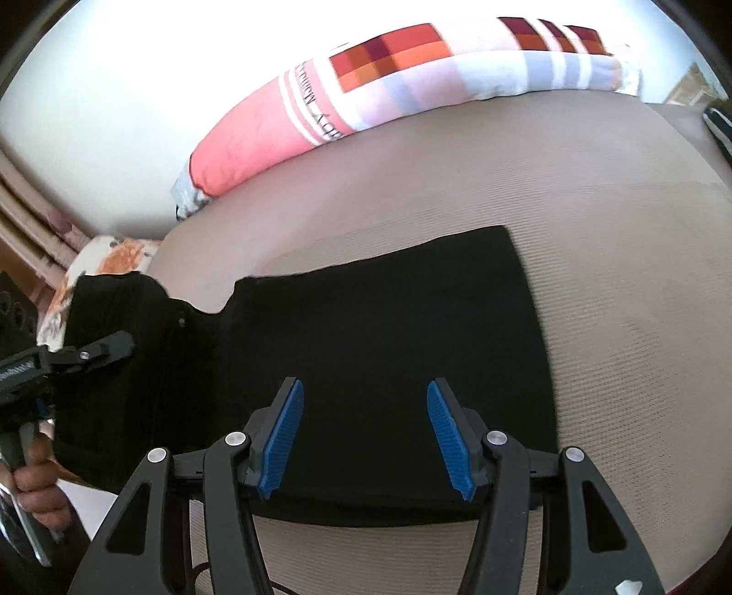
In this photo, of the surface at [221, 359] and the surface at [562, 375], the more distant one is the surface at [221, 359].
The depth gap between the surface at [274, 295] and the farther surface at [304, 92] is seven centimetres.
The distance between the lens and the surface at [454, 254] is twenty-two centimetres.
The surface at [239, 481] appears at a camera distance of six centimetres.
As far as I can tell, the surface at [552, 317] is sixteen centimetres from the camera.
